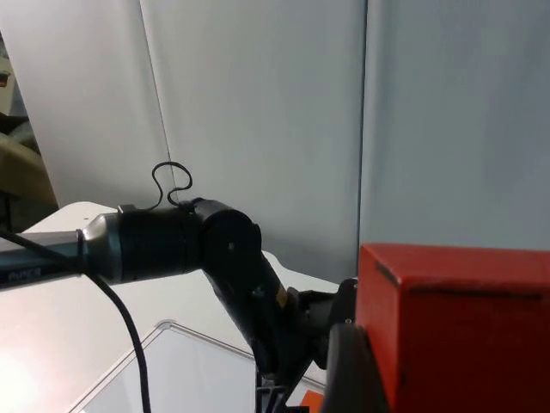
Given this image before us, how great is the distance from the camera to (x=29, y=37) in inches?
40.69

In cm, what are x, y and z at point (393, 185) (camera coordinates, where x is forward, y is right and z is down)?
(78.3, 17.8, -5.4)

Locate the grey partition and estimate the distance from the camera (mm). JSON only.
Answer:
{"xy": [259, 103], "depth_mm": 836}

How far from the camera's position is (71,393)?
68.6 centimetres

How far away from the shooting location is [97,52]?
96.4 cm

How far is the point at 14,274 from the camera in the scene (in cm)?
35.6

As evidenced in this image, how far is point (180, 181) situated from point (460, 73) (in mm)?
568

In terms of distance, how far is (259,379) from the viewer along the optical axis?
496 millimetres

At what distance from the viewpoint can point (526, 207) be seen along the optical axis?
2.291 feet

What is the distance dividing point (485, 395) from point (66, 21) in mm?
1041

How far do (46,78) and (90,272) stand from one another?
825mm

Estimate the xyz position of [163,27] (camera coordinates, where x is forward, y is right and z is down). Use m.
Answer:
(0.859, -0.180, -0.315)

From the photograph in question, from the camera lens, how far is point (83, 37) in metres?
0.961

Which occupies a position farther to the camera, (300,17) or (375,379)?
(300,17)

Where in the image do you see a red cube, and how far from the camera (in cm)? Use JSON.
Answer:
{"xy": [455, 323], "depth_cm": 9.2}

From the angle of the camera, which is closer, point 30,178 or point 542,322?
point 542,322

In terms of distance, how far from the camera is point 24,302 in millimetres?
852

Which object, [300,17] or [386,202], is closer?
[300,17]

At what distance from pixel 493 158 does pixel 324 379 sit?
1.183 feet
